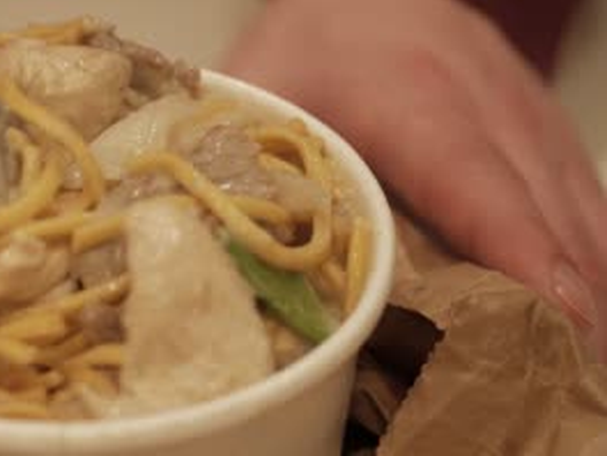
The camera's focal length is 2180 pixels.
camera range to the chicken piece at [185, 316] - 42.2 cm
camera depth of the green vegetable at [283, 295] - 43.6 cm
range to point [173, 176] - 44.4 cm
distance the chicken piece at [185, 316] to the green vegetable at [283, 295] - 2.5 cm
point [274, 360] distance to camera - 43.3 cm
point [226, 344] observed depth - 42.4 cm
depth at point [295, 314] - 43.5 cm
